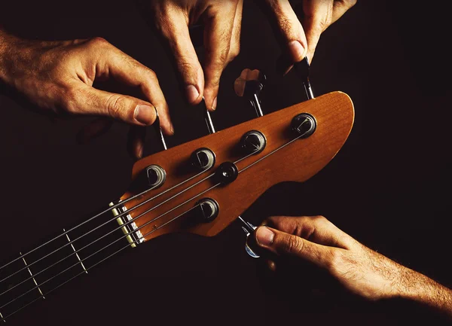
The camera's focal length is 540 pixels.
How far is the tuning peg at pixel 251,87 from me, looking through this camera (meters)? 0.470 meters.
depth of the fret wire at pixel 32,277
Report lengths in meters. 0.496 meters.
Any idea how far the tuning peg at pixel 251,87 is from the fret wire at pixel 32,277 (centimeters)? 26.6 centimeters.
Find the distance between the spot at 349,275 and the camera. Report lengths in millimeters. 487 millimeters.
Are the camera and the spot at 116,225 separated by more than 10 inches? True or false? True.
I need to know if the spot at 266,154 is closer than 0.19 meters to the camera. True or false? False.
